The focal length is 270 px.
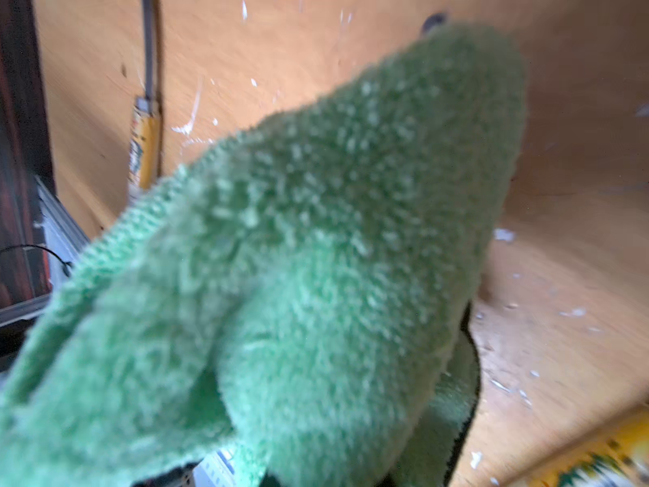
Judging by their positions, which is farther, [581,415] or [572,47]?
[581,415]

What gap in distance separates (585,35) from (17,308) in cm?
91.6

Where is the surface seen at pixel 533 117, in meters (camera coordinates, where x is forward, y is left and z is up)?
(0.111, -0.083, 0.047)

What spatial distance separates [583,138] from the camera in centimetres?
10.5

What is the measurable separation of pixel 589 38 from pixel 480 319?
11.2 centimetres

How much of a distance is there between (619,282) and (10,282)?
876 millimetres

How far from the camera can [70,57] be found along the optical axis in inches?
12.20

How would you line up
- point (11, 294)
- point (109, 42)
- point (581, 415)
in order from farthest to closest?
point (11, 294), point (109, 42), point (581, 415)

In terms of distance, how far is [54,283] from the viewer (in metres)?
0.579

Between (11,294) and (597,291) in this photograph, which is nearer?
(597,291)

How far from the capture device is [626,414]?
11.9 cm

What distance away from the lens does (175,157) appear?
0.807ft

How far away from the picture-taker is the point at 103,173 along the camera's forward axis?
0.335 metres

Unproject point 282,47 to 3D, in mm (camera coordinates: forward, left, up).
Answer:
(161, 25, 109)

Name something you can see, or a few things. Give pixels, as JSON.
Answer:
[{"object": "rag", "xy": [281, 273]}]

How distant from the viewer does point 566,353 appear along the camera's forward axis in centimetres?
12.4

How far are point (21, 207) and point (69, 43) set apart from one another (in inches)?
14.17

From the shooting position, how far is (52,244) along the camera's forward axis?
513mm
